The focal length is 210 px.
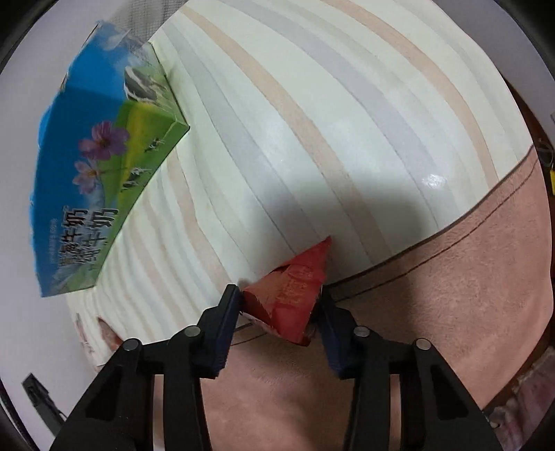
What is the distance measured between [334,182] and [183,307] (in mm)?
146

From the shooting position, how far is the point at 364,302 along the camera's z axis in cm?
11.1

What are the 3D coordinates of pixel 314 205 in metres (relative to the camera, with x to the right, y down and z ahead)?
(0.021, -0.016, 0.112)

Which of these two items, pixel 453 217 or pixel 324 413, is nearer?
pixel 453 217

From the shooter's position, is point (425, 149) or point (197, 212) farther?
point (197, 212)

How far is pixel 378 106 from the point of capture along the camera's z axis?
97 millimetres

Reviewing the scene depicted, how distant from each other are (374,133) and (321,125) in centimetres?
3.0

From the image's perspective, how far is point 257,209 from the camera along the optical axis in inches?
4.79

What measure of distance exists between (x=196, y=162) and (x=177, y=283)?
0.10 meters

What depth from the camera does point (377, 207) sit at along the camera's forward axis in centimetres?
10.0

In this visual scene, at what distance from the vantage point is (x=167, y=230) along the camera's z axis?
0.513 ft

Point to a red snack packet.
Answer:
(290, 295)

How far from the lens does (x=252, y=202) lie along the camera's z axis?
122 millimetres

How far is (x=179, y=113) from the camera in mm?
136

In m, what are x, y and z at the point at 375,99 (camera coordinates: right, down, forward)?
(0.058, -0.079, 0.097)

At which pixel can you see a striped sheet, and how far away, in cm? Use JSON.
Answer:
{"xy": [312, 121], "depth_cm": 10.6}

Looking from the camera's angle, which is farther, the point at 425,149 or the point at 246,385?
the point at 246,385

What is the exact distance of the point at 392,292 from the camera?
0.348 ft

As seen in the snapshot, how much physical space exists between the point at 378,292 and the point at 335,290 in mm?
25
